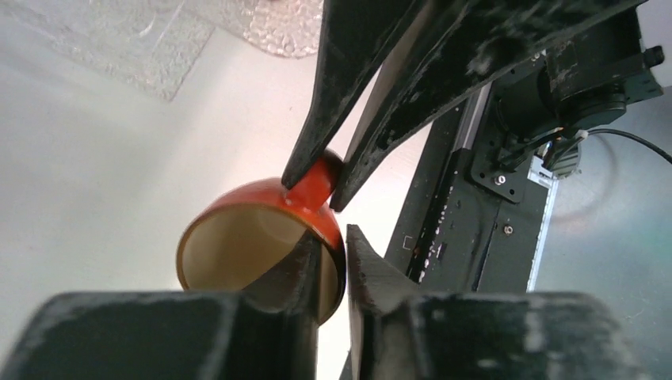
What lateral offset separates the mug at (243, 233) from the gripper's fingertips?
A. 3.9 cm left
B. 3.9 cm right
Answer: A. 3.9 cm left
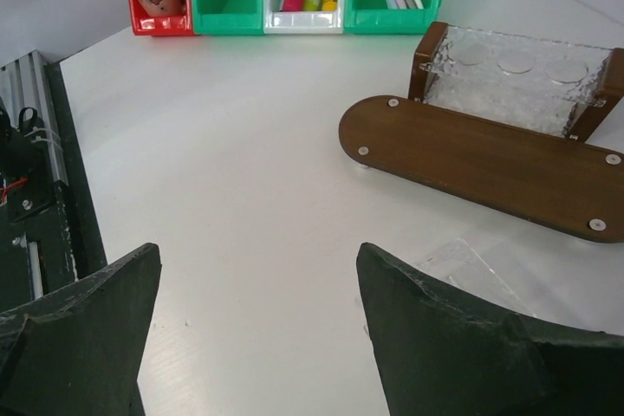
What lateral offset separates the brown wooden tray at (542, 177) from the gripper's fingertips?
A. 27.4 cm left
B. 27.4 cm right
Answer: B. 27.4 cm right
